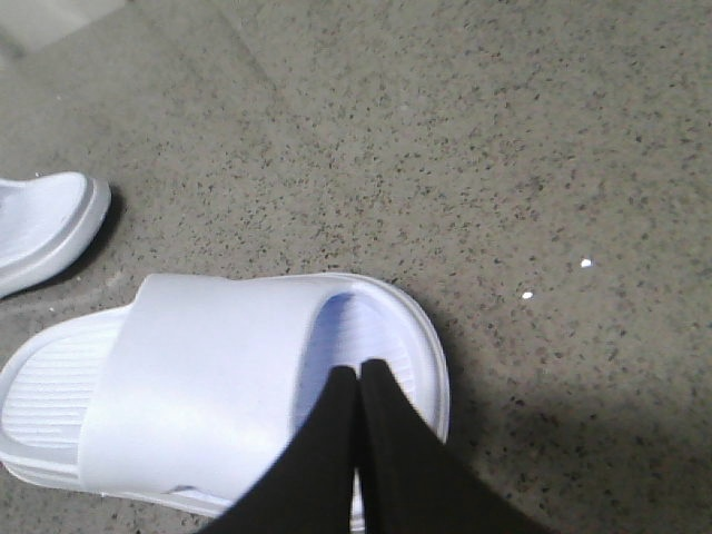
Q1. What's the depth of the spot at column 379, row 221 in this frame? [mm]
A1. 263

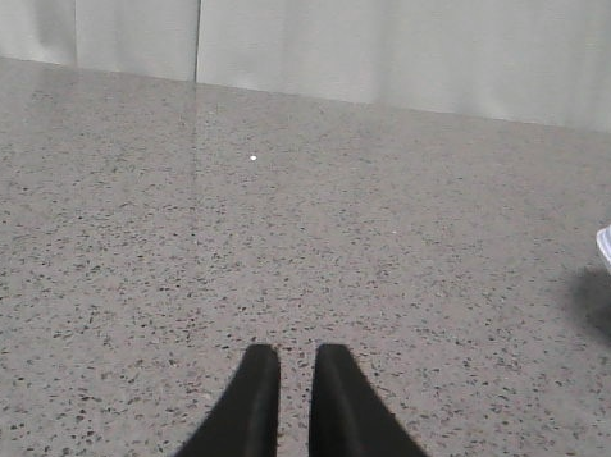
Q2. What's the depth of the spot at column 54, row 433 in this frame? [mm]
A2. 207

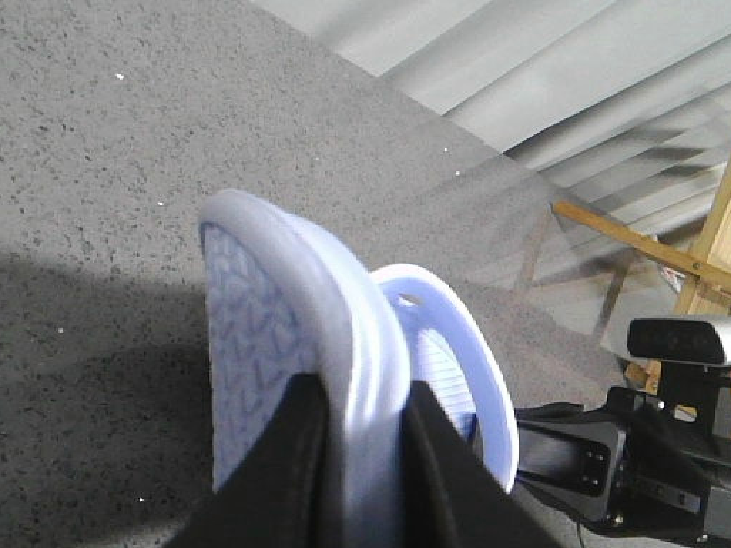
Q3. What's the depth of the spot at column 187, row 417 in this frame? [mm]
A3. 301

